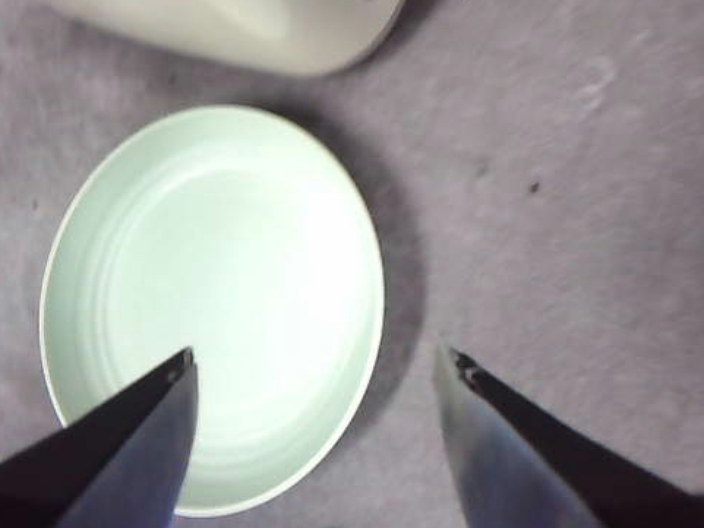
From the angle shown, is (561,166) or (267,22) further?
(561,166)

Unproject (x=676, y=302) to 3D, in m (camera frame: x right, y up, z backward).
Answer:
(0.127, -0.015, -0.268)

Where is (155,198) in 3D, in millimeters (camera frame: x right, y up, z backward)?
(-111, 37, -367)

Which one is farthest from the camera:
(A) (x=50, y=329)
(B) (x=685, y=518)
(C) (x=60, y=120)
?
(C) (x=60, y=120)

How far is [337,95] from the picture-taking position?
33.8 cm

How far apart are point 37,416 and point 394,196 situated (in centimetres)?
25.5

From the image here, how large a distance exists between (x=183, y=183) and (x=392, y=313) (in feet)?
0.466

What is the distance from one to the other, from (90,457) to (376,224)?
0.241m

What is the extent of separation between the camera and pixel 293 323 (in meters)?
0.325

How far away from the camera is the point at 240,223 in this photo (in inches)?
13.58

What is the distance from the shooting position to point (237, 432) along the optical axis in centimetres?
32.5

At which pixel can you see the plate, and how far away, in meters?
(212, 299), 0.346 meters

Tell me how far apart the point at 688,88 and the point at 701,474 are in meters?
0.152

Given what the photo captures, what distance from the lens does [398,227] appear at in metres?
0.313

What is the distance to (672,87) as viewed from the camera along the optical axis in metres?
0.278

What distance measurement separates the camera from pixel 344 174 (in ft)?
0.998

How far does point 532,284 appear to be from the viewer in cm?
28.6

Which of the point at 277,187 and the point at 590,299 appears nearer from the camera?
the point at 590,299
